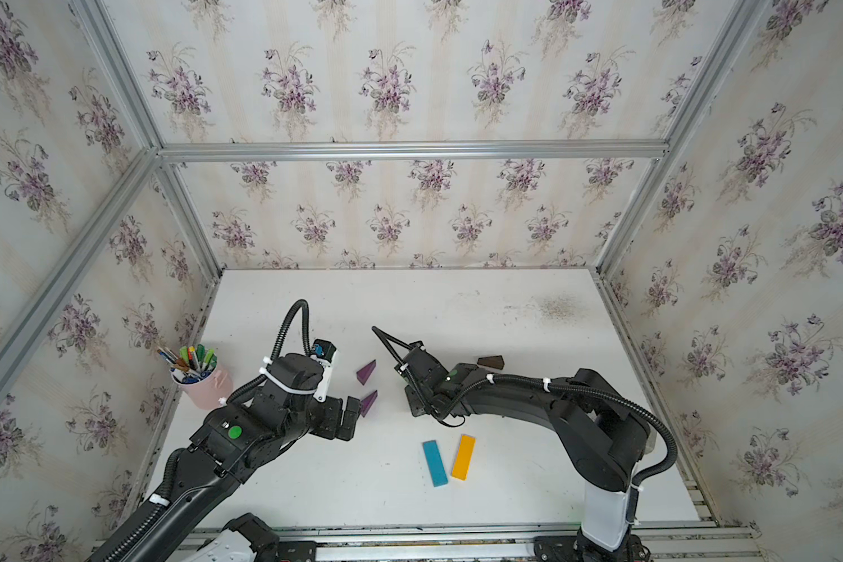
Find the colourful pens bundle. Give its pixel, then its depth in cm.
(195, 364), 89.9 cm
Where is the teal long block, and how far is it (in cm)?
(431, 450), 86.7 cm
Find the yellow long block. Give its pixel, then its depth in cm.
(463, 458), 86.9 cm
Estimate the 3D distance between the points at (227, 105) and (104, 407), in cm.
67.6
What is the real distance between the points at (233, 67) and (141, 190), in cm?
31.8
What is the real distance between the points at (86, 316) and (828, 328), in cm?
127.3
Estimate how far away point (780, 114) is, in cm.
72.4
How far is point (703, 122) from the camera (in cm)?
89.8
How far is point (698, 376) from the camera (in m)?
0.92
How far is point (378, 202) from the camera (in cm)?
110.4
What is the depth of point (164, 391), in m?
1.00
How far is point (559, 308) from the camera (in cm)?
114.1
